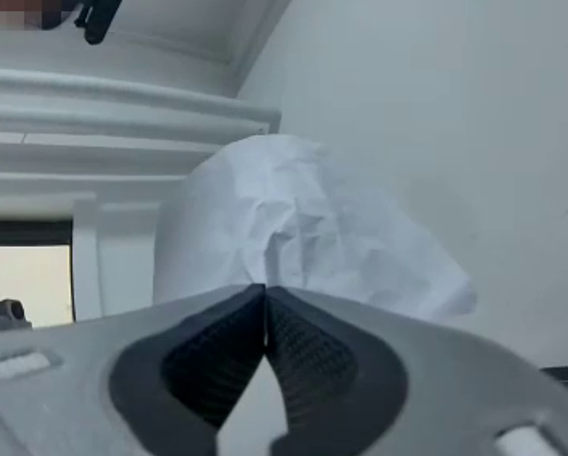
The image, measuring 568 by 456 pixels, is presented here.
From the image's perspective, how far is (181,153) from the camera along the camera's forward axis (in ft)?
4.28

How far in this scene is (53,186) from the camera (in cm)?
91.9

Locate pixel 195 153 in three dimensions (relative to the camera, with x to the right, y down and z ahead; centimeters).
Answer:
(-53.8, -43.7, 135.9)

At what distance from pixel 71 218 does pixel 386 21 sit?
1827 millimetres

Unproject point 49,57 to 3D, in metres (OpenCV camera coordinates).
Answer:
(-1.723, -1.147, 1.001)

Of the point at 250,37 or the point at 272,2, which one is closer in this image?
the point at 272,2

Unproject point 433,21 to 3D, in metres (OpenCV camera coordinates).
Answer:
(0.543, -0.662, 0.577)

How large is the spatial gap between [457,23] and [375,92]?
388 mm

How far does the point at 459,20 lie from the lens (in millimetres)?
516

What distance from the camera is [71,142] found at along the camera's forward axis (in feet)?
2.93

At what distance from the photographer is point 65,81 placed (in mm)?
616

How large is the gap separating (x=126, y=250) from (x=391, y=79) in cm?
139.1

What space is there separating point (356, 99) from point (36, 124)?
4.652 ft

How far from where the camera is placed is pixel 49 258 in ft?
3.42

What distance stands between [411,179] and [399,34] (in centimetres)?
54.5

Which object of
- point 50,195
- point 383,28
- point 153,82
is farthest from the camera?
point 153,82

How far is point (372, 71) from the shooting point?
80.9 cm

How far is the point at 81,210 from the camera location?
979mm

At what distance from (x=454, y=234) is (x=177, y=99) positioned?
120.3 cm

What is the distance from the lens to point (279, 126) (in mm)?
1308

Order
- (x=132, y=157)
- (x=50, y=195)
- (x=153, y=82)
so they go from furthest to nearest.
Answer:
(x=153, y=82) → (x=132, y=157) → (x=50, y=195)

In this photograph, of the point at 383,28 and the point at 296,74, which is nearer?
the point at 383,28
